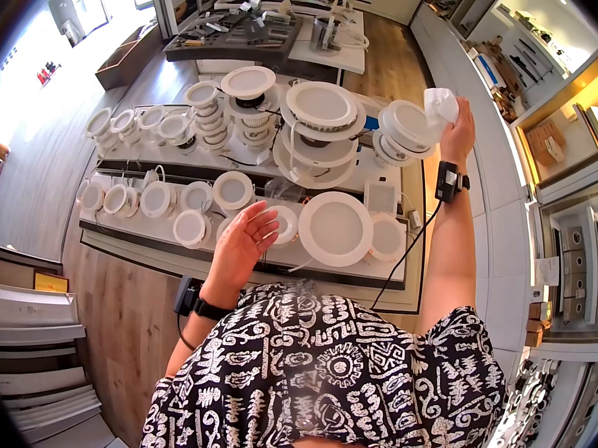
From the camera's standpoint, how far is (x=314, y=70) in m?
0.708

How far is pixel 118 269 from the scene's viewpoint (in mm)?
1145

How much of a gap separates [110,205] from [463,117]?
808 mm

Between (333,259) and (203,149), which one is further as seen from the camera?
(203,149)

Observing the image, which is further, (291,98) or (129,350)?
(129,350)

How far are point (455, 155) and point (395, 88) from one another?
2129 millimetres

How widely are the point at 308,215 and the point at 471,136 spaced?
385mm

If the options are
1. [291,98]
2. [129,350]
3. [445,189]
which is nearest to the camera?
[445,189]

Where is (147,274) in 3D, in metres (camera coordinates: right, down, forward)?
(-0.948, 0.306, 1.185)

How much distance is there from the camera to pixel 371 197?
622mm

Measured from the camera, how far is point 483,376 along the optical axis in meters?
0.144

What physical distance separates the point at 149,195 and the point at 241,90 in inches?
12.98

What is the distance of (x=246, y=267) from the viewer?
36.6 centimetres

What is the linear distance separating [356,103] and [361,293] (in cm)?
48.8

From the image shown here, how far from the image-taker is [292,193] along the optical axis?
0.621 metres

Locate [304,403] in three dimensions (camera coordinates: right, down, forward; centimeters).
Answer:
(0.3, 15.6, 15.6)

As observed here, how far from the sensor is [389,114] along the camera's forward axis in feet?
1.583

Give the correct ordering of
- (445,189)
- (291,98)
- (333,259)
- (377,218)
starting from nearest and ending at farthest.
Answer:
1. (445,189)
2. (291,98)
3. (333,259)
4. (377,218)

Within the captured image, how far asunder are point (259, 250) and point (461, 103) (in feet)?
1.560

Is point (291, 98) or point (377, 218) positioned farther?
point (377, 218)

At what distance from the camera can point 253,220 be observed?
0.379 meters

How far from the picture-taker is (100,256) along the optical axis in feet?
3.641

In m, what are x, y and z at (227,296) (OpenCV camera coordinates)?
(-0.112, 0.113, 0.334)
